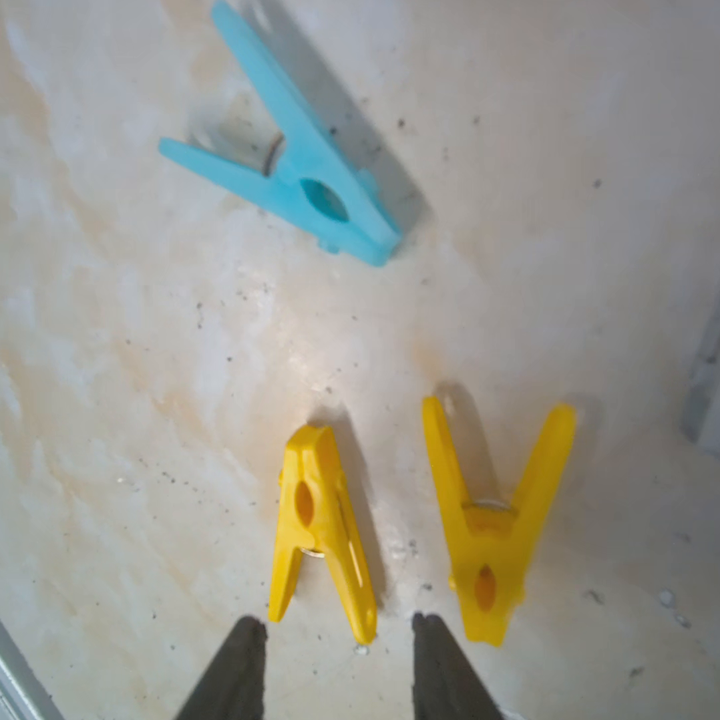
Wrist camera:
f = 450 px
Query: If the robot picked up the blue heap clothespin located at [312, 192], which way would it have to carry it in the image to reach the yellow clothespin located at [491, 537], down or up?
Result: Down
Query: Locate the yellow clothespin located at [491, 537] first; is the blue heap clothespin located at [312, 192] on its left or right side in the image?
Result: Left
